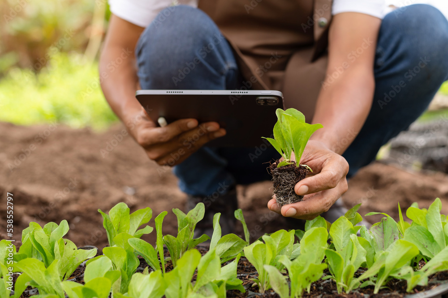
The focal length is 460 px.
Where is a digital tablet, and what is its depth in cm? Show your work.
Pixel: (220, 110)
Opposite edges: (137, 99), (275, 119)
Span in the image = √((275 - 137)² + (119 - 99)²) = 139 px
Physical span ≈ 25.2 cm
Depth = focal length · physical span / span in the image = 460 · 25.2 / 139 = 83.4 cm
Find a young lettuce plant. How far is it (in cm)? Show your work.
Pixel: (287, 146)
Opposite edges: (284, 204), (294, 108)
Span in the image = √((294 - 284)² + (204 - 108)²) = 97 px
Physical span ≈ 13.7 cm
Depth = focal length · physical span / span in the image = 460 · 13.7 / 97 = 65.0 cm
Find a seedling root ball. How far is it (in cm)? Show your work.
Pixel: (287, 182)
Opposite edges: (284, 204), (289, 164)
Span in the image = √((289 - 284)² + (204 - 164)²) = 40 px
Physical span ≈ 5.8 cm
Depth = focal length · physical span / span in the image = 460 · 5.8 / 40 = 66.7 cm
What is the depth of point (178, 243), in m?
0.691
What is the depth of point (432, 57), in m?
0.960
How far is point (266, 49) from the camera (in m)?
1.093
